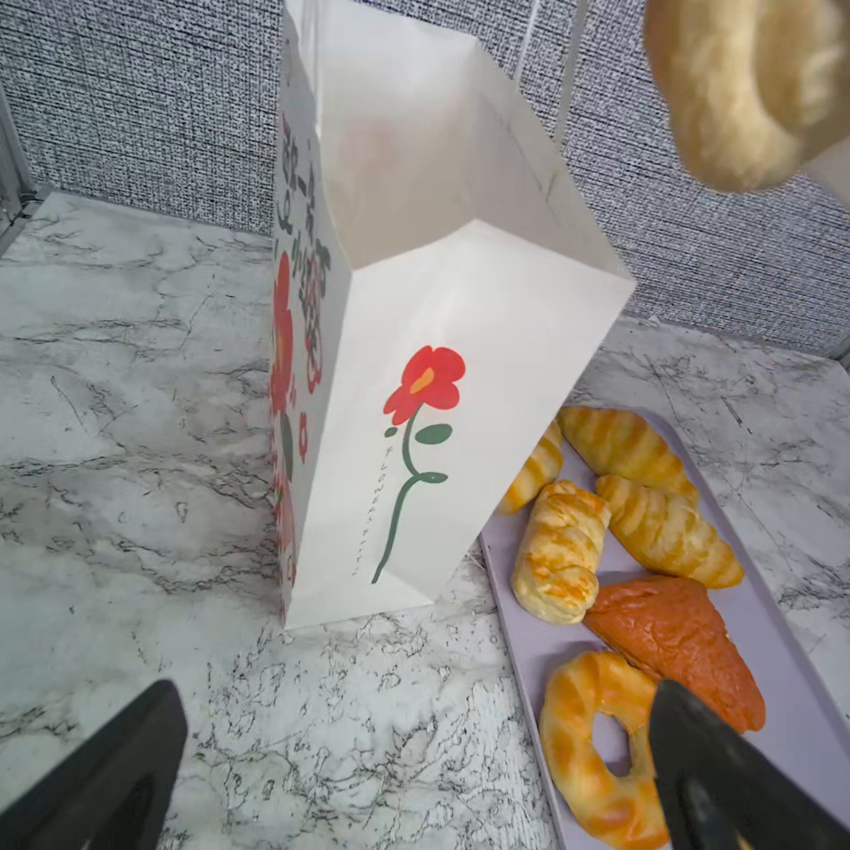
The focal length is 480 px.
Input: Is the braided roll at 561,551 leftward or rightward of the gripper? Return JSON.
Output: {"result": "right"}
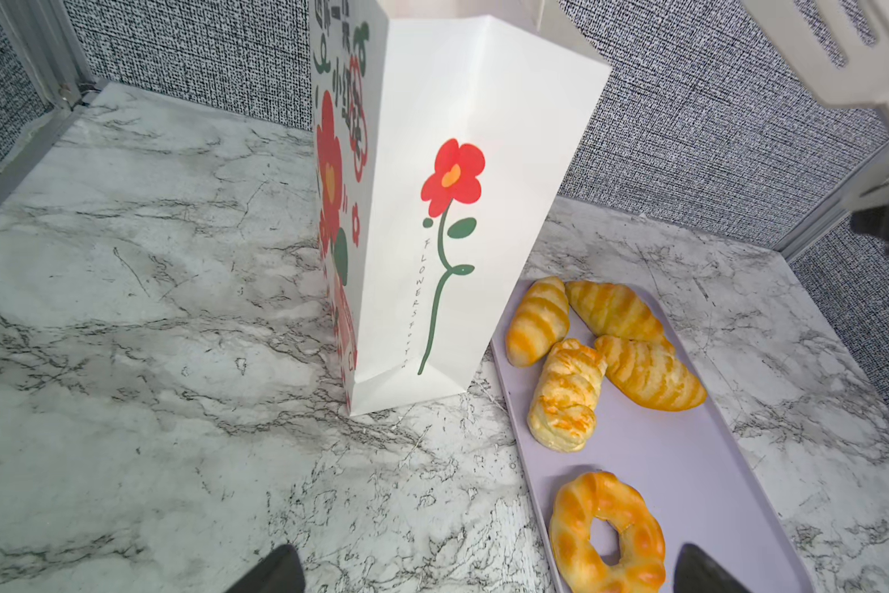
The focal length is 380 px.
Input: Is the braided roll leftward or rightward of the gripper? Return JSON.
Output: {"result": "right"}
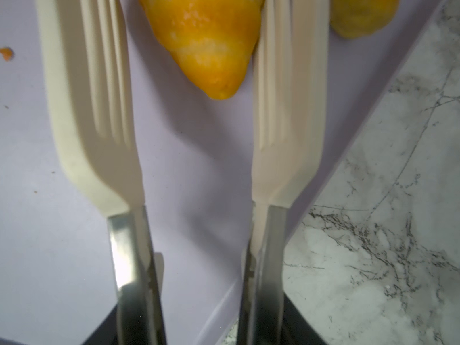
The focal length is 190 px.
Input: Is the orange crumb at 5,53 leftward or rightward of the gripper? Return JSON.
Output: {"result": "left"}
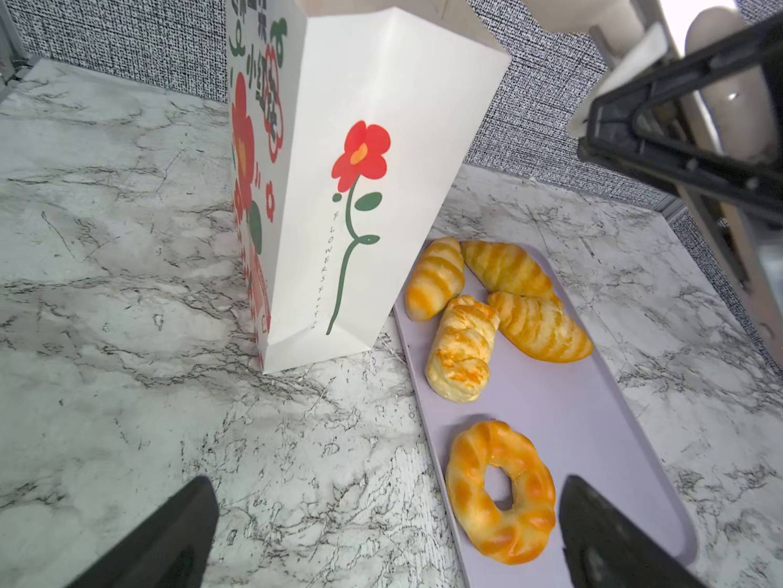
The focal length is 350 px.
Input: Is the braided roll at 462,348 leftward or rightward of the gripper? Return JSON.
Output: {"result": "right"}
